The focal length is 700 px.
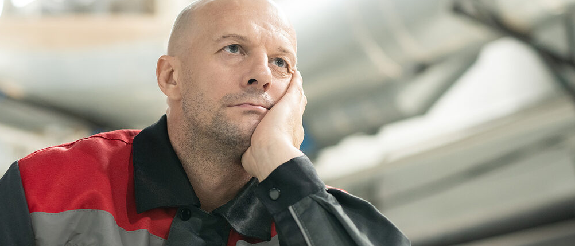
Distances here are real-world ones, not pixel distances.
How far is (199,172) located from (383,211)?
140 inches

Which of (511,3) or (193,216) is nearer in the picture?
(193,216)

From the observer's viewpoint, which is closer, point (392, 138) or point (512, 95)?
point (512, 95)

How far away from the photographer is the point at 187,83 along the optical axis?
1.46 m

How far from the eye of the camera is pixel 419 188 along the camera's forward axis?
464cm

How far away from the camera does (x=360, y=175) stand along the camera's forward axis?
14.6ft

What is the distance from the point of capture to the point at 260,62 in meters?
1.42

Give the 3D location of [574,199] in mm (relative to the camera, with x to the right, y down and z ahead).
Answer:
(1392, 371, 3421)

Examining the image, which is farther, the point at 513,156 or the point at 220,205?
the point at 513,156

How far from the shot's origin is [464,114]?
4189 millimetres

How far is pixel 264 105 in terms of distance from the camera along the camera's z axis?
4.69 ft

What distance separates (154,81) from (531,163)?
7.20ft

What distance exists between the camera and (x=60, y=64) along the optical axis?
3962 mm

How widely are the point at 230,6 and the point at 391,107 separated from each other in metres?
2.31

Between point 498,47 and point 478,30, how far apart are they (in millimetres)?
1139

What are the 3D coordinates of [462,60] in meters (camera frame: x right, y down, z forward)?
(0.89, -0.32, 3.60)

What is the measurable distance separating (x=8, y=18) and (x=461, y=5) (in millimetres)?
2921

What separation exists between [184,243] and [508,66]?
315 cm

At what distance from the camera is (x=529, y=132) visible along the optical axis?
13.1 feet

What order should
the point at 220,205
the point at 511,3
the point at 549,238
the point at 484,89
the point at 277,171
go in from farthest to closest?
the point at 484,89 > the point at 549,238 > the point at 511,3 > the point at 220,205 > the point at 277,171

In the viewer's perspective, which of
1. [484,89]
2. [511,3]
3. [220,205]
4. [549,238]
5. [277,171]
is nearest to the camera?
[277,171]

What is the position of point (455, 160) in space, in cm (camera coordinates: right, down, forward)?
(106, 24, 443)

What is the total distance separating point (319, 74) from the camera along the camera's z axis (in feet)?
11.4
